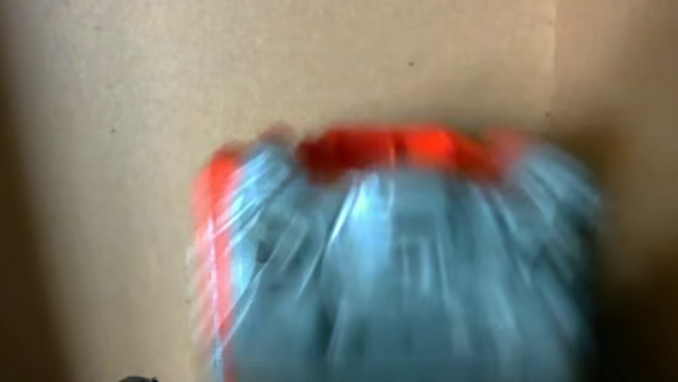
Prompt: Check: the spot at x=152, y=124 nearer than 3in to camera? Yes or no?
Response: No

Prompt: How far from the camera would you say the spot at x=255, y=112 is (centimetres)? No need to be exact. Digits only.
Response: 14

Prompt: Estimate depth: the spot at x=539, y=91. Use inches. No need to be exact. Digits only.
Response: 6

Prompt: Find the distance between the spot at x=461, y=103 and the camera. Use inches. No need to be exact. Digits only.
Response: 6

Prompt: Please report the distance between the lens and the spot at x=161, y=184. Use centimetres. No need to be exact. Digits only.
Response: 15

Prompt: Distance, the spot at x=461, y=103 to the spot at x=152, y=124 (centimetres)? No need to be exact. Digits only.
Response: 8

